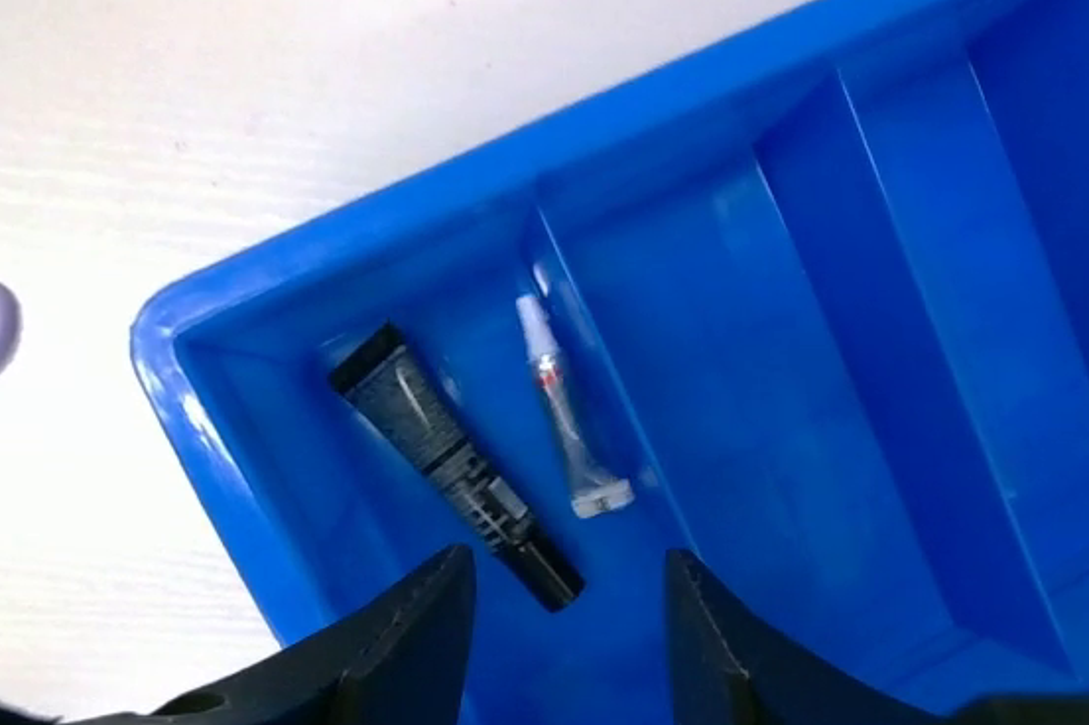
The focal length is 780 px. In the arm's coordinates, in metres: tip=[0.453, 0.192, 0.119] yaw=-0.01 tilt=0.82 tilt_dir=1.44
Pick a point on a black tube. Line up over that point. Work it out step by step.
Black tube: at (442, 452)
Where the gripper would land: (539, 508)
Offset right in the picture ≈ -0.029 m
Offset up in the picture ≈ 0.019 m
Picture right, in the arm's axes = (cos(yaw), sin(yaw)) = (cos(-0.01), sin(-0.01)) = (1.000, -0.010)
Picture up, in the arm's axes = (-sin(yaw), cos(yaw)) = (0.010, 1.000)
Move = offset right × picture right + offset up × picture up = -0.029 × (1.000, -0.010) + 0.019 × (0.010, 1.000) = (-0.029, 0.019) m
Goal = tip + move = (0.453, 0.192) + (-0.029, 0.019) = (0.424, 0.211) m
Length of the move = √((-0.029)² + 0.019²) = 0.035 m
Lined up already (within 0.02 m)? 0.035 ≥ 0.02, so no
